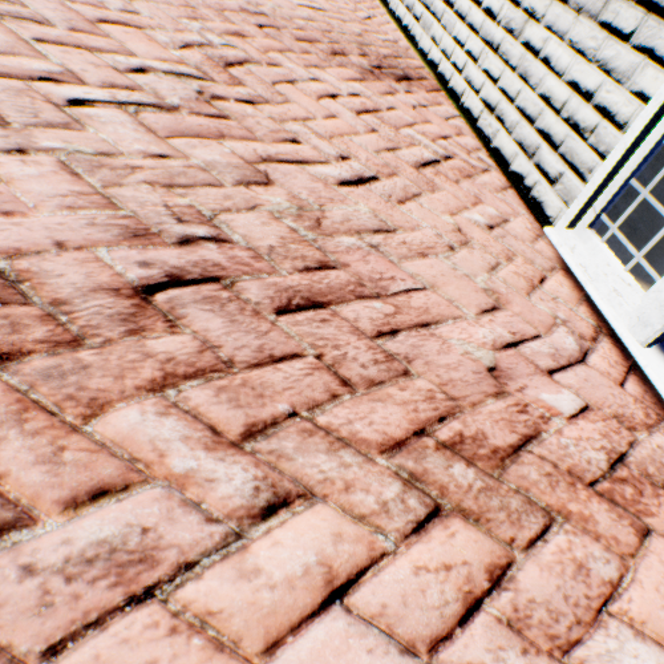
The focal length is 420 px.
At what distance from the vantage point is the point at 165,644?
28.7 inches

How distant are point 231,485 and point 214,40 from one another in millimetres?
2513

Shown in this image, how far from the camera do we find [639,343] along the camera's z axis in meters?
1.52

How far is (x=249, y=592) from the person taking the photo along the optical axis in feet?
2.65

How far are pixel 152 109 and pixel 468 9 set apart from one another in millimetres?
2293

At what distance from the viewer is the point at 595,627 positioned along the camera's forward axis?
921 mm

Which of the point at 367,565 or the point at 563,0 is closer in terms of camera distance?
the point at 367,565

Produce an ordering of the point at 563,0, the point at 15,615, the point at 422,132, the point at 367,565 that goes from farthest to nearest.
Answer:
1. the point at 422,132
2. the point at 563,0
3. the point at 367,565
4. the point at 15,615

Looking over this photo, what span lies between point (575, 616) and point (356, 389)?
749mm

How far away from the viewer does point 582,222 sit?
187cm

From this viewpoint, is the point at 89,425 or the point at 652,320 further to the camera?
the point at 652,320

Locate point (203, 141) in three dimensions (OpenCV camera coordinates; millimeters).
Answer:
(-502, -759, 1772)

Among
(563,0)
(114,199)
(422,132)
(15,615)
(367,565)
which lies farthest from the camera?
(422,132)

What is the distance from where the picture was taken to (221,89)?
82.9 inches

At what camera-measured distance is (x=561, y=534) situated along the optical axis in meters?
1.05

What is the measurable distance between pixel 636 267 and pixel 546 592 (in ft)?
5.53

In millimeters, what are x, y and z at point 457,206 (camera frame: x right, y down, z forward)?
(625, -613, 2063)

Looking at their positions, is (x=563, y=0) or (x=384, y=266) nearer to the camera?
(x=384, y=266)

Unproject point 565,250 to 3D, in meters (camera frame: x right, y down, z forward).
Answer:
(1.07, -0.37, 1.86)

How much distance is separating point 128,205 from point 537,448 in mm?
1471

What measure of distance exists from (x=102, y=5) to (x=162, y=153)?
131 centimetres

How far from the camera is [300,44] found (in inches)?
113

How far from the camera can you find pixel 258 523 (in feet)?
2.92
